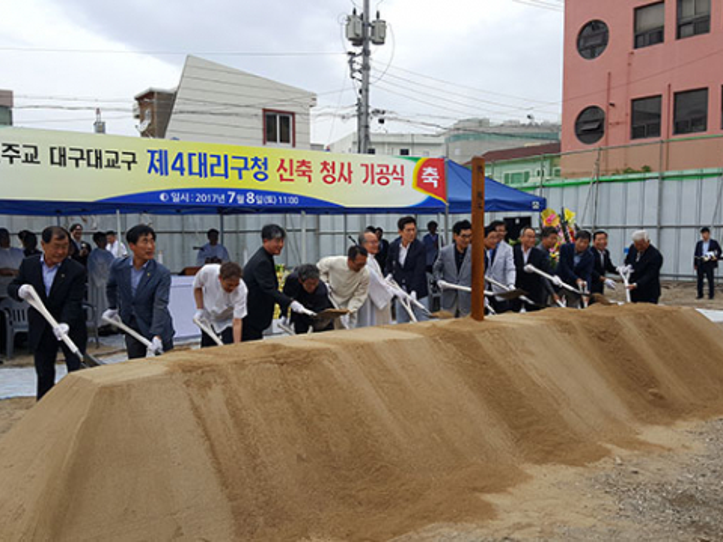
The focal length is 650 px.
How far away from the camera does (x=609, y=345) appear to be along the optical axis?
559cm

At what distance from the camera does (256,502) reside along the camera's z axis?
10.1ft

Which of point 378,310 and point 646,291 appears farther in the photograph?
point 646,291

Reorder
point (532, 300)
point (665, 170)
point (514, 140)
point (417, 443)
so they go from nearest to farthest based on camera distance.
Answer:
1. point (417, 443)
2. point (532, 300)
3. point (665, 170)
4. point (514, 140)

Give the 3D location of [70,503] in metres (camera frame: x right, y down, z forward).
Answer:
(-1.23, 0.98, 2.73)

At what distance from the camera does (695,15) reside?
1843 centimetres

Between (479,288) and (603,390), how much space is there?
129 centimetres

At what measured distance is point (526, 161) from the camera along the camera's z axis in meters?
22.1

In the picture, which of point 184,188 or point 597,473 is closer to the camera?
point 597,473

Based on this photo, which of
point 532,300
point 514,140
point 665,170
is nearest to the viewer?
point 532,300

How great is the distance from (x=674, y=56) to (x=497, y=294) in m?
15.5

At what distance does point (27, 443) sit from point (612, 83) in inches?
797

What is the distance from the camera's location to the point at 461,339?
457 centimetres

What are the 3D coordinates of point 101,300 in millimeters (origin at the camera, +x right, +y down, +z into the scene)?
(-3594, 406, 8926)

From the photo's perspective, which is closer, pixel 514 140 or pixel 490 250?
pixel 490 250

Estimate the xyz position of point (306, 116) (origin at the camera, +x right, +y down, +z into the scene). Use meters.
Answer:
(-1.80, -5.04, 21.24)

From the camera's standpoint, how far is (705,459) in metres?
4.22

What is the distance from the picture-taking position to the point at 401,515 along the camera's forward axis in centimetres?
323

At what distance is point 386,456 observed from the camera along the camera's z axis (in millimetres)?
3563

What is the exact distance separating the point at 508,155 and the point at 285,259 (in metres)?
16.0

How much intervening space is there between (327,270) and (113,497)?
3.13 metres

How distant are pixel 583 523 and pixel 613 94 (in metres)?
19.1

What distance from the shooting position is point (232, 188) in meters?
8.00
